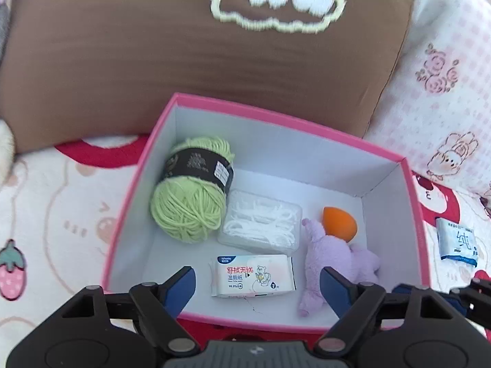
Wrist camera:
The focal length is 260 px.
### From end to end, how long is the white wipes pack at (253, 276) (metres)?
I'd say 0.09m.

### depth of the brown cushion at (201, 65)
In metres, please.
Its depth is about 0.25m.

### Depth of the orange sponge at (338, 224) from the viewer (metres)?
That's 0.30m.

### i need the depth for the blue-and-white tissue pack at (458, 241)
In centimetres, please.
The depth is 36cm.

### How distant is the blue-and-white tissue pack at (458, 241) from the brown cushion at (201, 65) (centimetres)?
Roughly 50cm.

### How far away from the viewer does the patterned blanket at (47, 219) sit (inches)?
10in or so.

